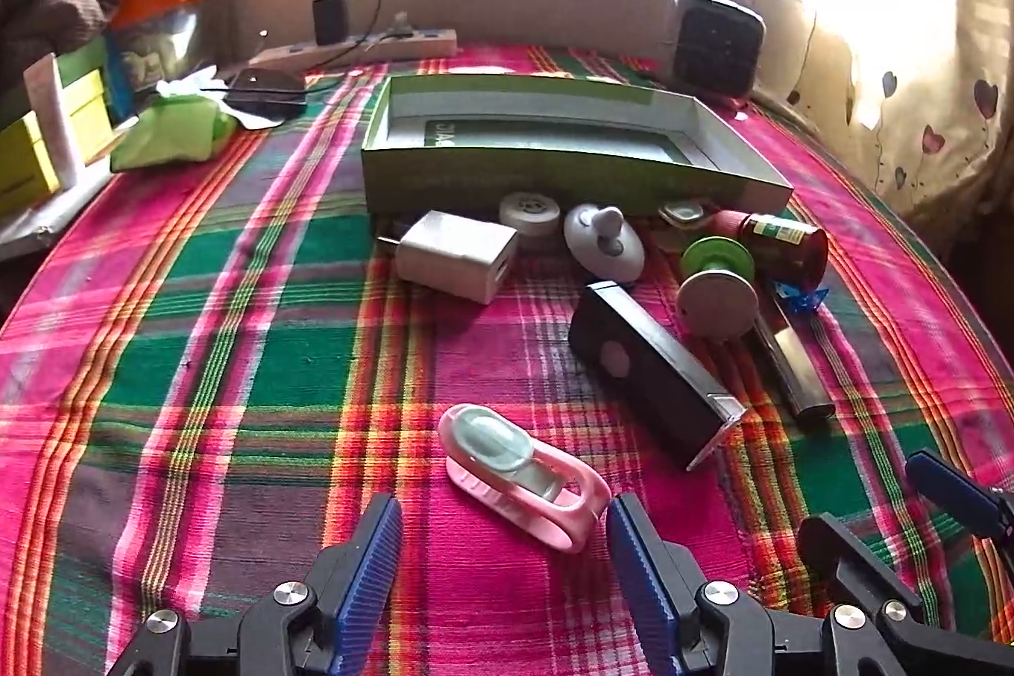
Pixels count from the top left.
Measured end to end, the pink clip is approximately 0.048 m.
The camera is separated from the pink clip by 0.115 m.
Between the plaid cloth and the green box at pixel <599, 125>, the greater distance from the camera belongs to the green box.
